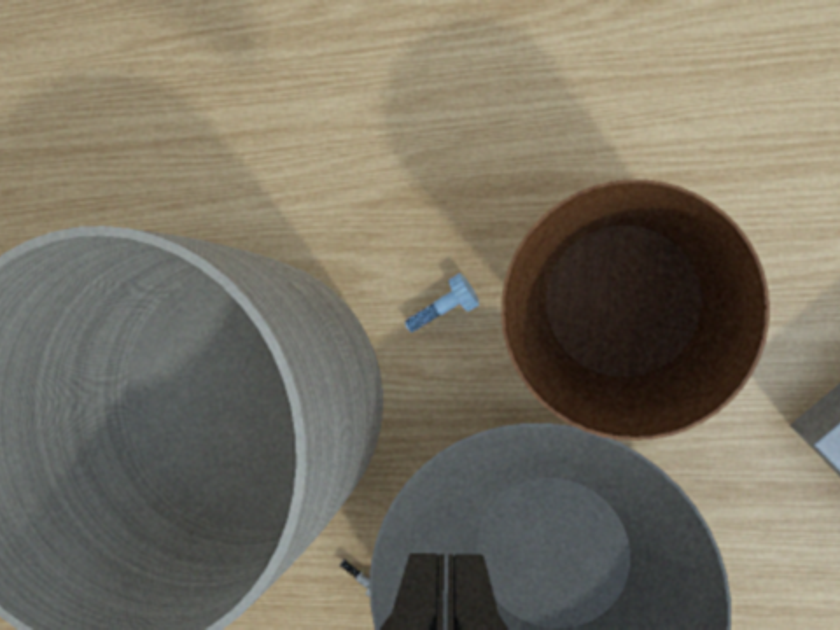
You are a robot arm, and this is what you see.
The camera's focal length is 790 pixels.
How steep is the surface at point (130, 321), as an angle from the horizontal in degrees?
84 deg
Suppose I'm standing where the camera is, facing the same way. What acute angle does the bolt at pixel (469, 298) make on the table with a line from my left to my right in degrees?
31 deg
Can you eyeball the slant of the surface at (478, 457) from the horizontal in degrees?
60 deg
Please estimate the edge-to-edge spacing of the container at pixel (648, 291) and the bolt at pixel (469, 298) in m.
0.032 metres
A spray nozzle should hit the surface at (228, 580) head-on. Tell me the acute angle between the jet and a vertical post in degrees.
87 deg
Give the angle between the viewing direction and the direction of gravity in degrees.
13 deg
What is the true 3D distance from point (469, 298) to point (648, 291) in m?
0.089 metres
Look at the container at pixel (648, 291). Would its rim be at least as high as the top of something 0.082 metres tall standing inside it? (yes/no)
yes
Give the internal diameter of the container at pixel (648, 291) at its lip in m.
0.085 metres
